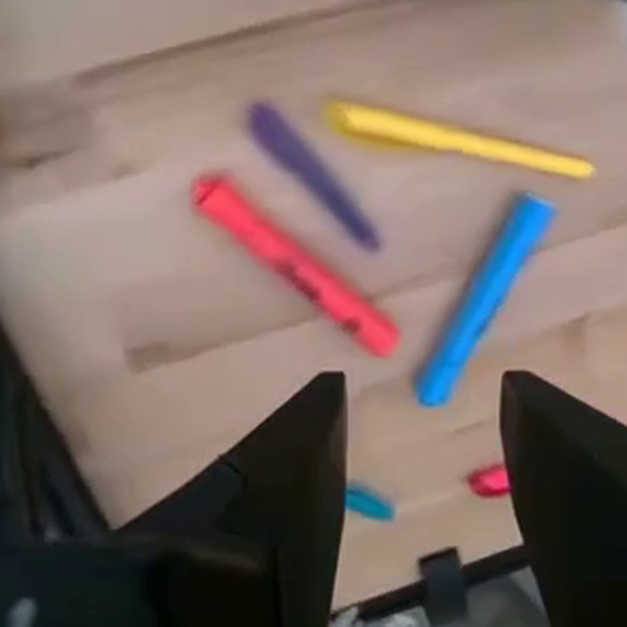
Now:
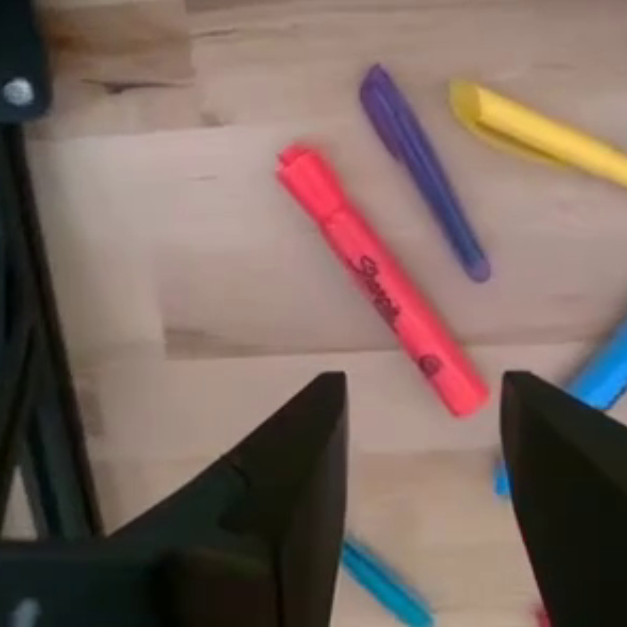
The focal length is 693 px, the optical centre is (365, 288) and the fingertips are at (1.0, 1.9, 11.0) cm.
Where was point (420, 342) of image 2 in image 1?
[341, 310]
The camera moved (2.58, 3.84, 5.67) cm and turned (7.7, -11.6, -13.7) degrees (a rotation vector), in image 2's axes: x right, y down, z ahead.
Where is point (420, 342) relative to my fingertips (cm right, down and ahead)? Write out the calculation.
In image 1: (341, 310)
Lens distortion: small
With the camera's turn undone = (341, 310) rotated by (-7.7, 11.6, 13.7) degrees = (466, 415)
Disparity in y = 415 − 342 = 73 px
Pixels from centre = 415 − 288 = 127 px
Depth = (focal length × move down − pixels from centre × move ahead) ÷ disparity = (693 × 3.84 − 127 × 5.67) ÷ 73 = (2661.12 − 720.09) ÷ 73 = 1941.03 ÷ 73 = 26.6 cm
Right of the camera = (x − centre x) × depth ÷ focal length = (420 − 365) × 26.6 ÷ 693 = 2.1 cm
Down from the camera = (y − centre y) × depth ÷ focal length = (342 − 288) × 26.6 ÷ 693 = 2.1 cm
Offset = (right, down, depth) − fingertips = (2.1, 2.1, 26.6) − (1.0, 1.9, 11.0) = (1.1, 0.2, 15.6) cm
Is that point where the fingertips would close? no
